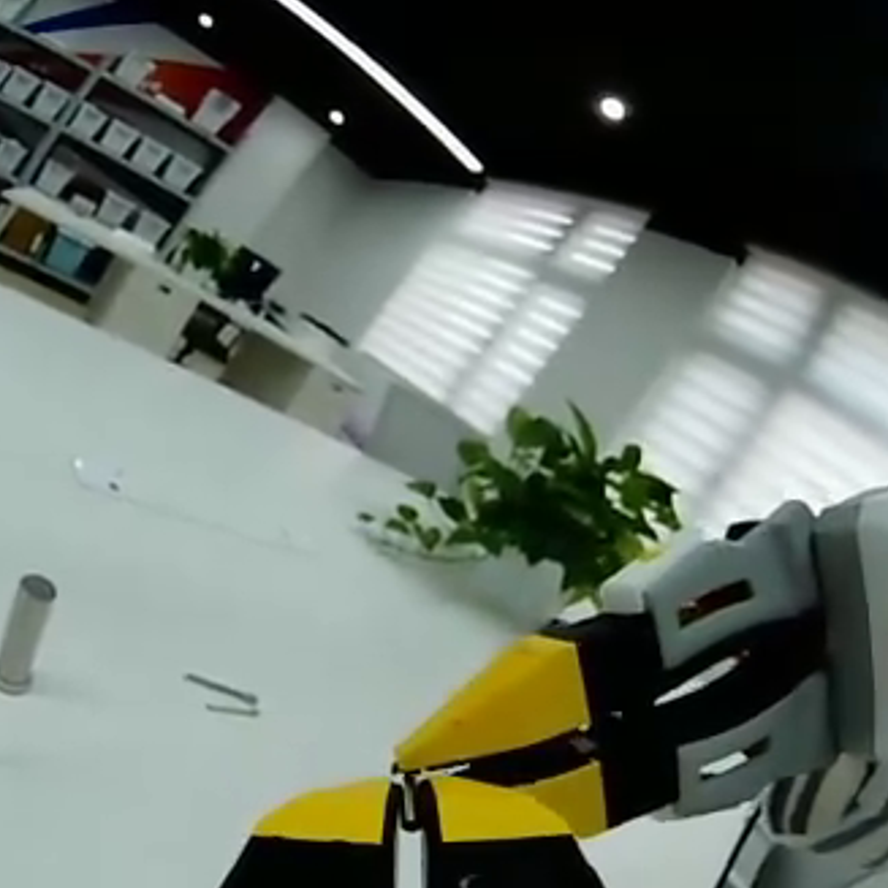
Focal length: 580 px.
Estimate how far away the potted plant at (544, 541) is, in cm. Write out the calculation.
Physical span ≈ 31.7 cm
Opposite edges: (473, 442), (584, 597)
Apparent span = √((584 − 473)² + (597 − 442)²) = 191 px
Distance from the camera = focal length × physical span ÷ apparent span = 580 × 31.7 ÷ 191 = 96.3 cm
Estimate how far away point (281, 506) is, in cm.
73.7
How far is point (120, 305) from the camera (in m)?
2.413
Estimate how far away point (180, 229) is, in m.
4.320
